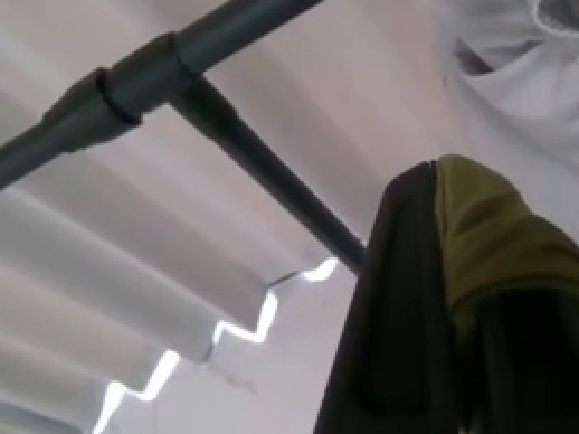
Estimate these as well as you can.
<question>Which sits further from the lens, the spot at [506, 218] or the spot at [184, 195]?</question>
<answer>The spot at [184, 195].</answer>
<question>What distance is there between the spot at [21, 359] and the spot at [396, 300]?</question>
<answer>5.7 feet.</answer>
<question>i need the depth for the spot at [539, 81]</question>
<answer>1.7 feet.</answer>
